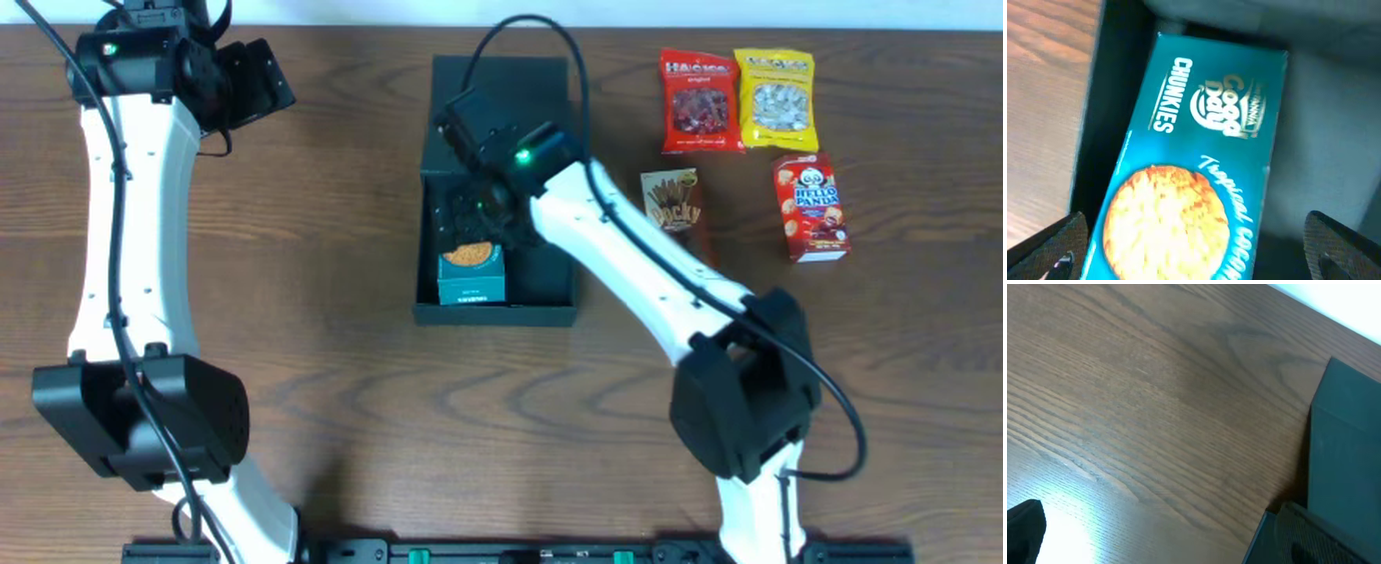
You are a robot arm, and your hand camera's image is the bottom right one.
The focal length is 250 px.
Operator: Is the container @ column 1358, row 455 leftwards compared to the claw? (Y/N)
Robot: N
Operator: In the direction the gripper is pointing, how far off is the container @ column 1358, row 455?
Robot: 21.6 centimetres
